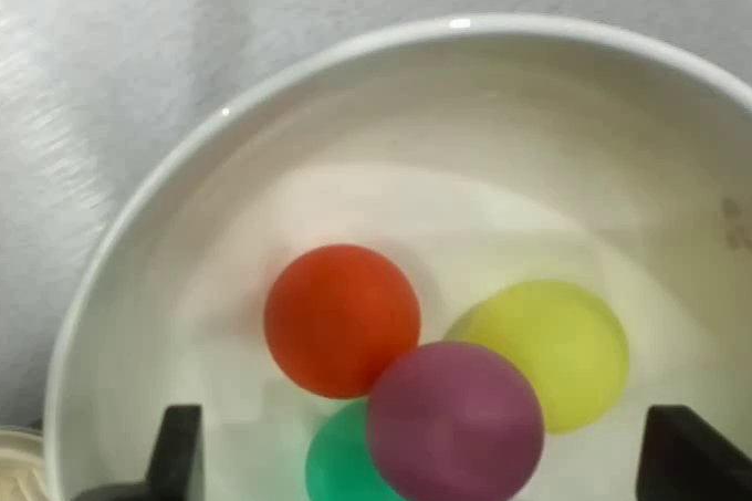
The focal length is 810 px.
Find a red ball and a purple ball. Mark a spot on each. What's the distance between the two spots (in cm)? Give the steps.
Red ball: at (342, 322), depth ≈ 21.2 cm
Purple ball: at (458, 432), depth ≈ 18.1 cm
Offset across the image ≈ 3.4 cm
Depth offset = 21.2 − 18.1 = 3.1 cm
Straight-line distance = √(offset across the image² + depth offset²) = √(3.4² + 3.1²) = 4.6 cm
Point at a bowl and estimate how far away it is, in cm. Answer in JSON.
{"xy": [524, 95], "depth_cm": 17.2}
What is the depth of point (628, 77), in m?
0.151
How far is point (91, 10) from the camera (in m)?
0.216
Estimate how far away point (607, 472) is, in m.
0.231
